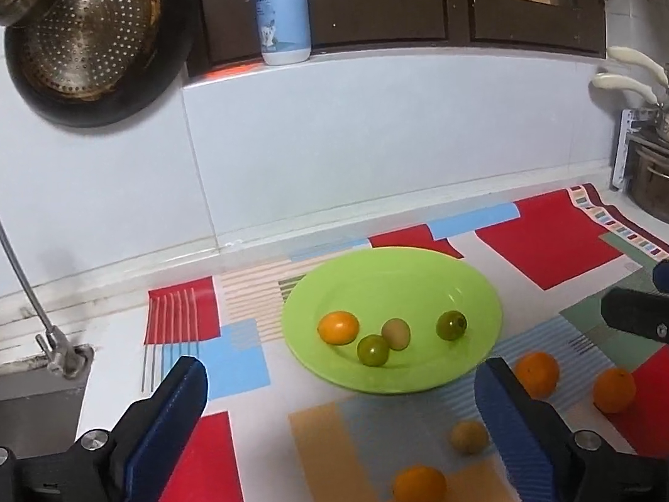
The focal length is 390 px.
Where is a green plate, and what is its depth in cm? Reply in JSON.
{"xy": [371, 283], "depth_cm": 43.6}
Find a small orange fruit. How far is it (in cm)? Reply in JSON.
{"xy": [336, 326], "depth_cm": 34.9}
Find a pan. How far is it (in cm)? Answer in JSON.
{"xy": [112, 42], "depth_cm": 28.0}
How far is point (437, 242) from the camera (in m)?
0.50
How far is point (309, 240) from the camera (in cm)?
48.6
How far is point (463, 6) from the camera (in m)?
0.46
